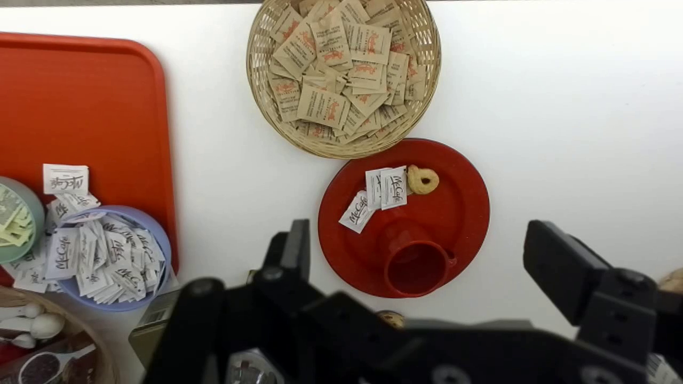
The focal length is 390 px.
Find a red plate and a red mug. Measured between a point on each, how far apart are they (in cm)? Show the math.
Red plate: at (464, 213), depth ≈ 62.0 cm
Red mug: at (416, 269), depth ≈ 61.7 cm
Offset across the image ≈ 11.7 cm
Depth offset = 62.0 − 61.7 = 0.3 cm
Straight-line distance = √(offset across the image² + depth offset²) = √(11.7² + 0.3²) = 11.7 cm
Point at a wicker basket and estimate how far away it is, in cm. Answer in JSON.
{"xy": [256, 70], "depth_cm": 48.0}
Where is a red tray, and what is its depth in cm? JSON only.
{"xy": [107, 107], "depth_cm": 52.8}
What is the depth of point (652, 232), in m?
0.654
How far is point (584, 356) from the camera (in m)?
0.077
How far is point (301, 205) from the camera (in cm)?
59.8
